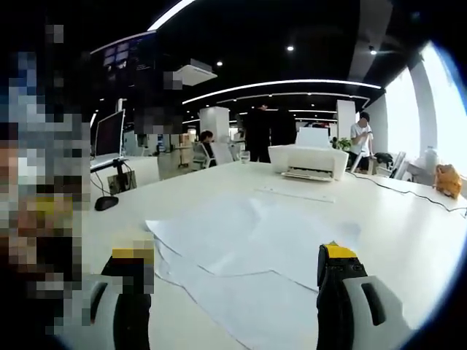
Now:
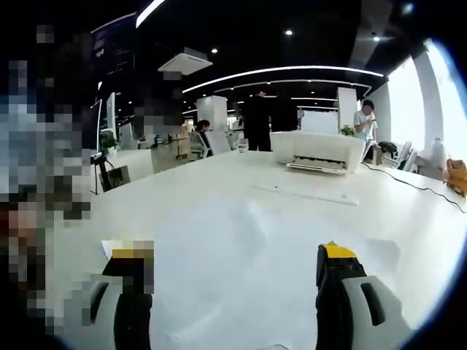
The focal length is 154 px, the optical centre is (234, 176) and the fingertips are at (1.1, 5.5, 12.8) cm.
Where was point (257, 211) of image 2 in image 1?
[256, 210]
